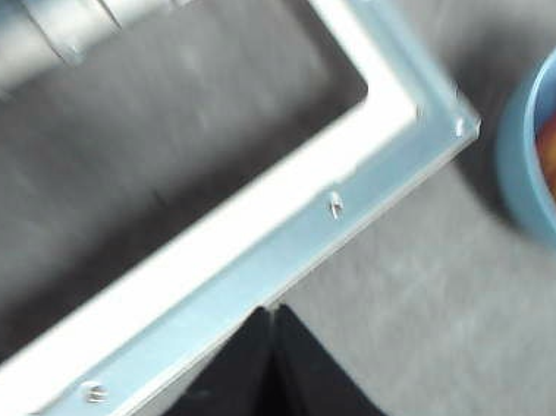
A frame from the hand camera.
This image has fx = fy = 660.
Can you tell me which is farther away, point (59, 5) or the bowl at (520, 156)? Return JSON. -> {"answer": "bowl at (520, 156)"}
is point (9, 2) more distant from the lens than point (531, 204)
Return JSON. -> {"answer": false}
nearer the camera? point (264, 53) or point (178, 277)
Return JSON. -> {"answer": "point (178, 277)"}
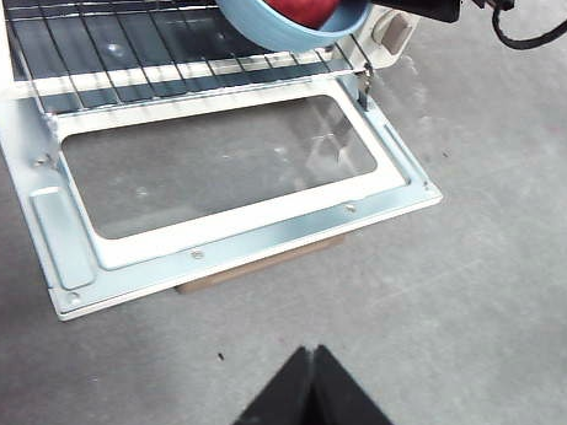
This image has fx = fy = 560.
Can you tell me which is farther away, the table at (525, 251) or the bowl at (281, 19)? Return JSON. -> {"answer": "table"}
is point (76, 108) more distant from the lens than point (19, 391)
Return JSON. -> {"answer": true}
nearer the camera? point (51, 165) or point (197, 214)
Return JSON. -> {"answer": "point (51, 165)"}
